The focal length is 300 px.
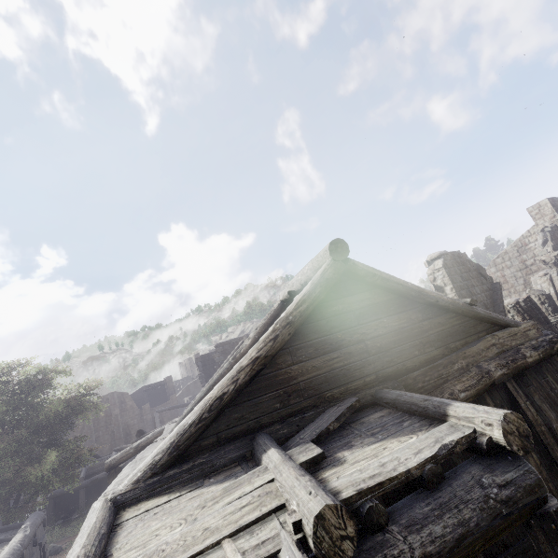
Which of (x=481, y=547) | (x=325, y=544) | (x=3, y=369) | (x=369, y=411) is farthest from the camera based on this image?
(x=3, y=369)

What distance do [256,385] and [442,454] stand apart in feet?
9.11

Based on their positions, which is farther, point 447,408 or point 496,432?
point 447,408

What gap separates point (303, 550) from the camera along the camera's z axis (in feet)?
8.13

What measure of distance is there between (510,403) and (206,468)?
5.81m

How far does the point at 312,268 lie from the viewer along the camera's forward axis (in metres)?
6.75

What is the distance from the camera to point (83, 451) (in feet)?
55.3

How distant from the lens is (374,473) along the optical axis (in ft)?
10.3

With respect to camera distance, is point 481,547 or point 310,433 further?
point 310,433

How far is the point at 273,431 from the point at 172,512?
1709 millimetres

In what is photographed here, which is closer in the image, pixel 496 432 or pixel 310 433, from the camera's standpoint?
pixel 496 432

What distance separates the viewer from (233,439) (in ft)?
15.4

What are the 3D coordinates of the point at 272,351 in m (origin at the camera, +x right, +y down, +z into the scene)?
(-0.10, 1.24, 5.07)

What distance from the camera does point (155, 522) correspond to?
3478 millimetres

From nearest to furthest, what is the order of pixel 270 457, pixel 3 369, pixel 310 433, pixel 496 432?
pixel 496 432
pixel 270 457
pixel 310 433
pixel 3 369

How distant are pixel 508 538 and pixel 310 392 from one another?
12.8 ft

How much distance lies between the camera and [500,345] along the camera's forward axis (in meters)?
6.39

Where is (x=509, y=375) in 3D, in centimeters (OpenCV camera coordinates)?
(471, 198, 605)

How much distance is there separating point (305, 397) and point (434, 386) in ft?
8.43

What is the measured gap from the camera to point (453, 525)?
2732 mm

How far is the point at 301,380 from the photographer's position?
5206 millimetres

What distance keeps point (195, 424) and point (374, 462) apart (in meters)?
2.59

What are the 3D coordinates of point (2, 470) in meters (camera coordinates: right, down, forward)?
(-12.36, 8.62, 13.60)
